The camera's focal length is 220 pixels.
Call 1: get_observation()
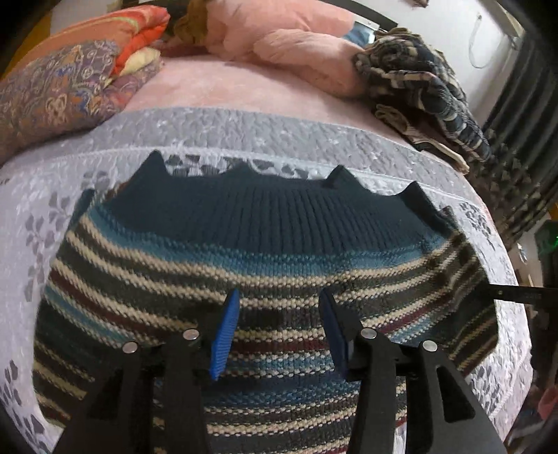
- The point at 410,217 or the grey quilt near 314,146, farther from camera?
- the grey quilt near 314,146
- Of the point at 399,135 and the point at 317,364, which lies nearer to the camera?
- the point at 317,364
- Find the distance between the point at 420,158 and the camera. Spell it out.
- four hundred twenty millimetres
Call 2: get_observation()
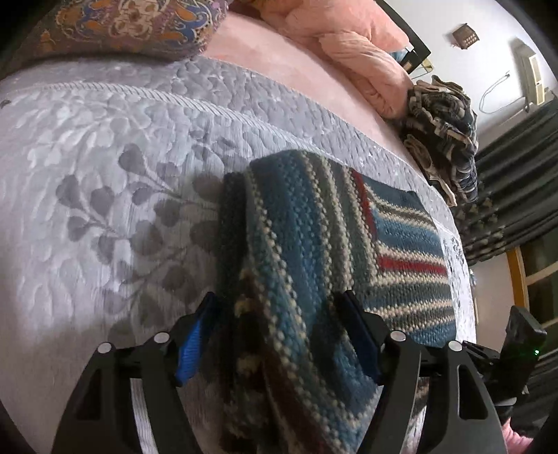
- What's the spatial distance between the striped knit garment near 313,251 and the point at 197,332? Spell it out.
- sixty-eight millimetres
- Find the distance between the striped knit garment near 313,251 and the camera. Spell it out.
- one hundred seven millimetres
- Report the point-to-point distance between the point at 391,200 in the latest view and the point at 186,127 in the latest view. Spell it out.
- two hundred millimetres
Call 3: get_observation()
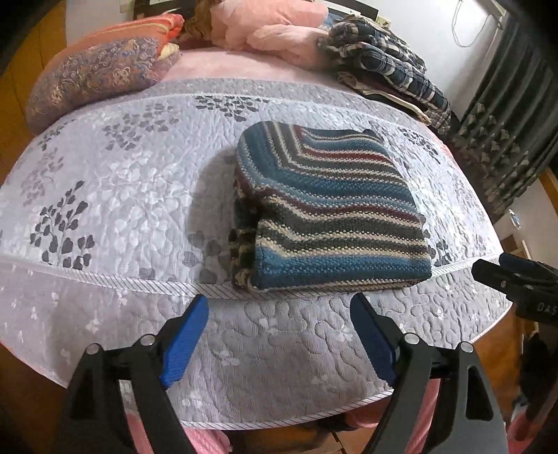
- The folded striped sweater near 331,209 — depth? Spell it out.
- two hundred twenty-two millimetres
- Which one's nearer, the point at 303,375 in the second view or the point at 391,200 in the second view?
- the point at 303,375 in the second view
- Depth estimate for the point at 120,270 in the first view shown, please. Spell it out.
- one hundred twenty-four millimetres
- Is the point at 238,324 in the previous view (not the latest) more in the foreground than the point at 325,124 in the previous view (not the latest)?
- yes
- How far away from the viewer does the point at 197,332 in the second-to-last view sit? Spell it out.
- eighty-two millimetres
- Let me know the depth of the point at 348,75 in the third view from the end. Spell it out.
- four hundred forty-four millimetres
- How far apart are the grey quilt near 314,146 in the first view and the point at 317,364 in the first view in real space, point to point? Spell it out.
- three hundred three millimetres
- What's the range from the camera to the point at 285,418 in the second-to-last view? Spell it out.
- seventy-one millimetres
